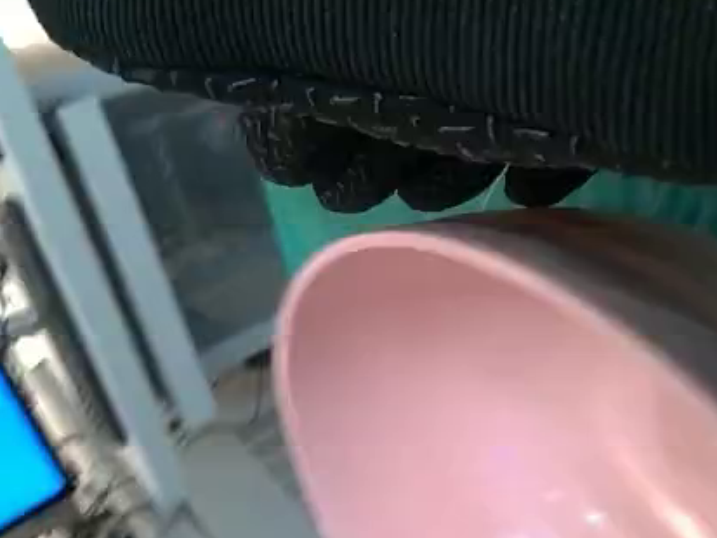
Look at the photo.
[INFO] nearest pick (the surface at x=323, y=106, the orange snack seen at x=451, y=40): Can't see any orange snack.
